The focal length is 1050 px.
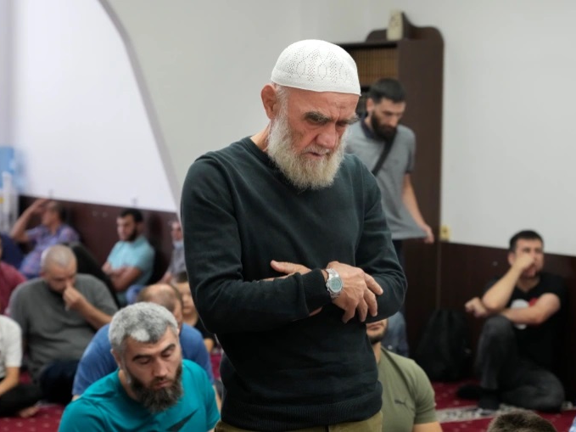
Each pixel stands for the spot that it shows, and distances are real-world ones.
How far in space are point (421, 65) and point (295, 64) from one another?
4.53 metres

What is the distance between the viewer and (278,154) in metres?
2.01

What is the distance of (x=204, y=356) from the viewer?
436 centimetres

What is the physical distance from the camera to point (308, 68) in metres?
1.97

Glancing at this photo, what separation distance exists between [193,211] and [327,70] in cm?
37

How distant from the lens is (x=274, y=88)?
6.68 feet

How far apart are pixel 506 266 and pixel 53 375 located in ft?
8.77

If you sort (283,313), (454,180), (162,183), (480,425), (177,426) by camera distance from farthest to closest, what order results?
(162,183), (454,180), (480,425), (177,426), (283,313)

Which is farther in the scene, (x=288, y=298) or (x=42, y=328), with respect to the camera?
(x=42, y=328)

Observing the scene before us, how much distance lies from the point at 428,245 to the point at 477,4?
1494 mm

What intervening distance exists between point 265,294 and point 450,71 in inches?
189

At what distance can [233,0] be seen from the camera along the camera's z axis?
5.61 meters

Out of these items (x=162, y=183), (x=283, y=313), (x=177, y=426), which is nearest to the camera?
(x=283, y=313)

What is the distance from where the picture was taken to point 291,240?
1.99 metres

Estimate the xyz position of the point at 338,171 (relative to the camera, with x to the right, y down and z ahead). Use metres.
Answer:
(0.10, -0.09, 2.11)

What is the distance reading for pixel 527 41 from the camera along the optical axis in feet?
19.8

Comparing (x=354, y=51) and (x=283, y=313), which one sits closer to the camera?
(x=283, y=313)

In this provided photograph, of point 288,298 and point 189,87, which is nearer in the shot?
point 288,298

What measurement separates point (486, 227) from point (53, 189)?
4.77 metres

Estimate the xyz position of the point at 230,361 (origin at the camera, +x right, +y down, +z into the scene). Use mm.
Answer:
(-111, 279, 2019)

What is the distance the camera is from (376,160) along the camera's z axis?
215 inches

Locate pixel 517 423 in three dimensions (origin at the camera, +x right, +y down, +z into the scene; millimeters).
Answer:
(564, 510, 2571)

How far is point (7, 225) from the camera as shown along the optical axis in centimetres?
975
